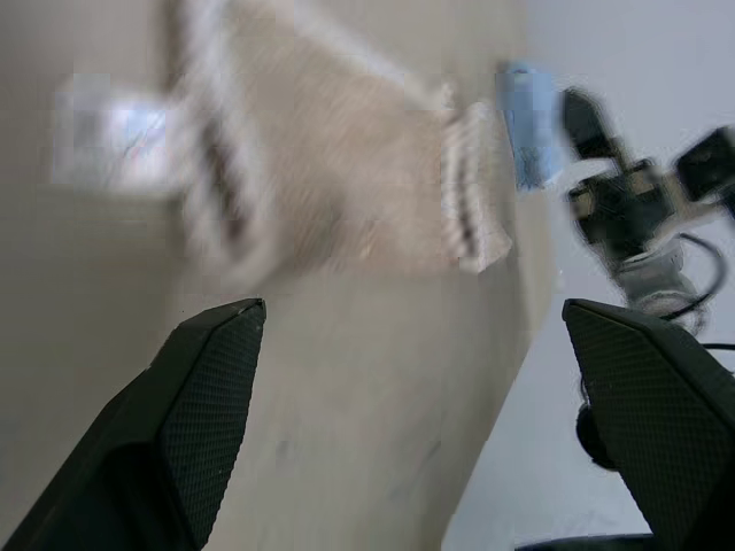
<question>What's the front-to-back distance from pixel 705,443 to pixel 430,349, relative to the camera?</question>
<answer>around 22.1 cm</answer>
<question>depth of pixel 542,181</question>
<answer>around 51.0 cm</answer>
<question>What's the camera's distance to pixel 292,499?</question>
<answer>around 15.7 cm</answer>
